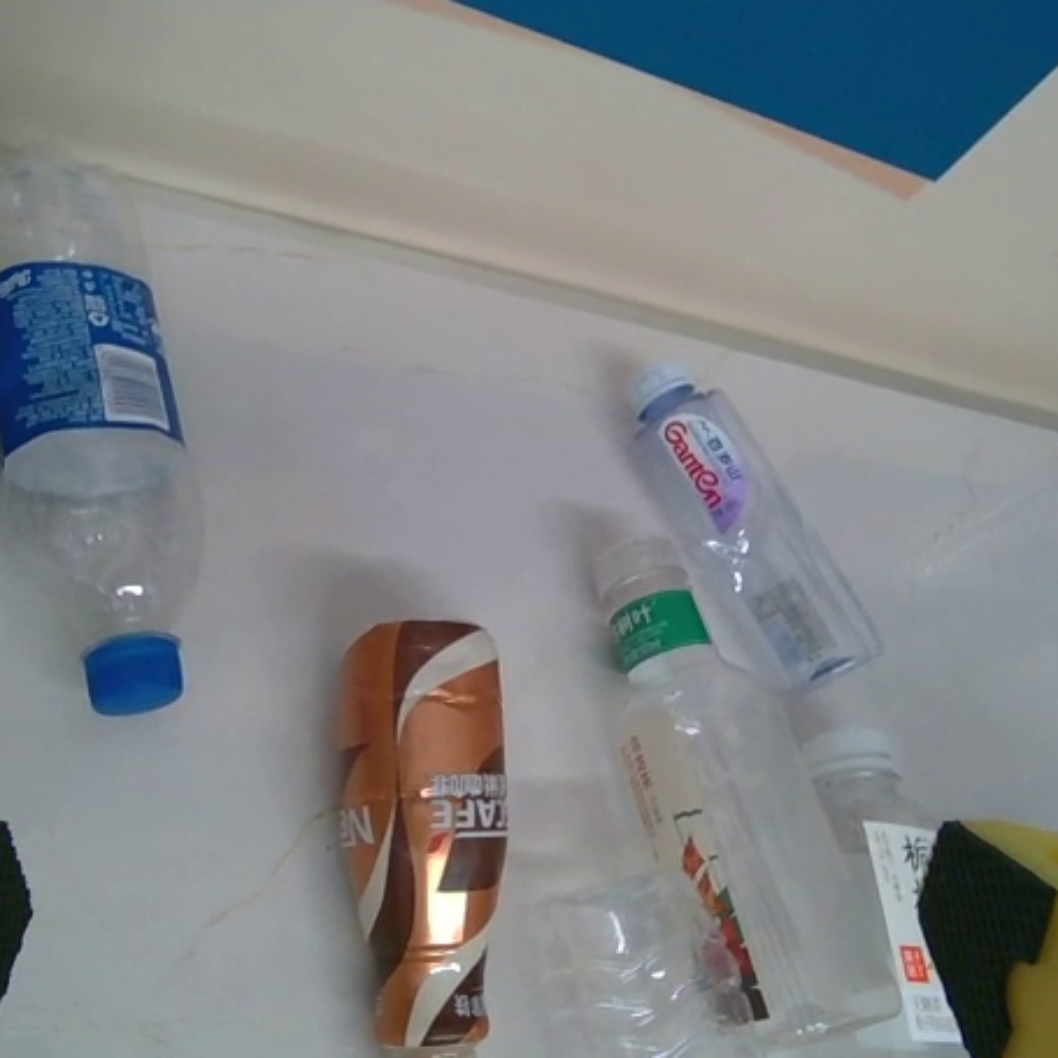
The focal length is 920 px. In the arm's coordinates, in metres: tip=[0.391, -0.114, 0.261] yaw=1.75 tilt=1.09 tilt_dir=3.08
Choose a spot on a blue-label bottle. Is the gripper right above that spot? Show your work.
Blue-label bottle: at (80, 438)
Where the gripper would land: (141, 1044)
Error right in the image ≈ -0.060 m
Error up in the image ≈ 0.179 m
Image right, in the arm's axes = (cos(yaw), sin(yaw)) = (cos(1.75), sin(1.75)) = (-0.178, 0.984)
Image up, in the arm's axes = (-sin(yaw), cos(yaw)) = (-0.984, -0.178)
Move = error right · image right + error up · image up = -0.060 · (-0.178, 0.984) + 0.179 · (-0.984, -0.178) = (-0.165, -0.091) m
Target = tip + move = (0.391, -0.114) + (-0.165, -0.091) = (0.226, -0.205) m
Length of the move = √((-0.165)² + (-0.091)²) = 0.188 m
Lined up (within 0.02 m)? 0.188 ≥ 0.02, so no
